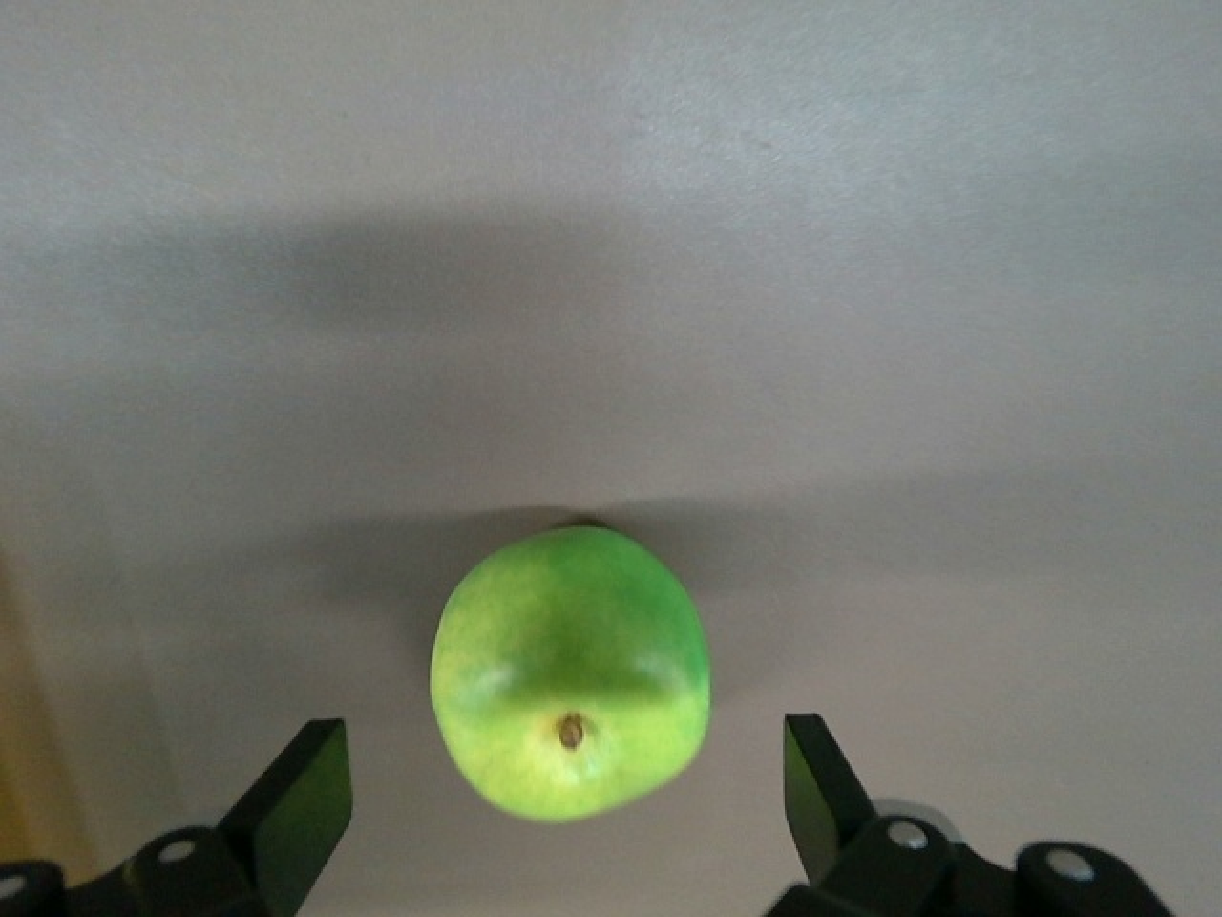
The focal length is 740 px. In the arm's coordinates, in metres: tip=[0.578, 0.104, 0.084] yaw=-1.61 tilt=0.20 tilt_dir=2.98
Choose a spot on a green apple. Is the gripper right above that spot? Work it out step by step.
Green apple: at (569, 650)
Spot straight below the gripper: (573, 672)
Error right in the image ≈ 0.000 m
Error up in the image ≈ 0.005 m
Image right, in the arm's axes = (cos(yaw), sin(yaw)) = (cos(-1.61), sin(-1.61)) = (-0.039, -0.999)
Image up, in the arm's axes = (-sin(yaw), cos(yaw)) = (0.999, -0.039)
Move = error right × image right + error up × image up = 0.000 × (-0.039, -0.999) + 0.005 × (0.999, -0.039) = (0.005, 0.000) m
Goal = tip + move = (0.578, 0.104) + (0.005, 0.000) = (0.583, 0.104) m
Length of the move = √(0.005² + 0.000²) = 0.005 m
Lined up (within 0.02 m)? 0.005 < 0.02, so yes
